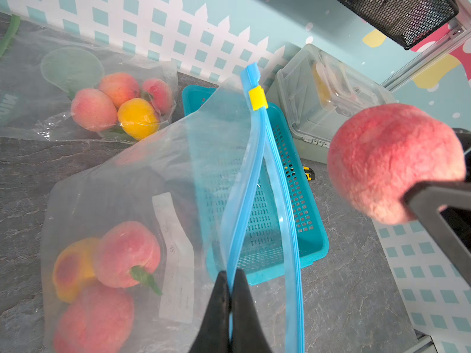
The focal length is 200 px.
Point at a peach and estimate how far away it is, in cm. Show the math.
Location: (93, 109)
Opposite edges: (83, 127), (105, 94)
Size in the image = √((105 − 83)² + (127 − 94)²) = 40 px
True size ≈ 6.7 cm
Depth = focal length × true size ÷ size in the image = 200 × 6.7 ÷ 40 = 33.5 cm
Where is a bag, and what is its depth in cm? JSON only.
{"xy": [16, 93], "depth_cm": 34.3}
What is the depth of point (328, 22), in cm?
53.8
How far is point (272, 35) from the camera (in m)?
0.543
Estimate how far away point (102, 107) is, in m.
0.348
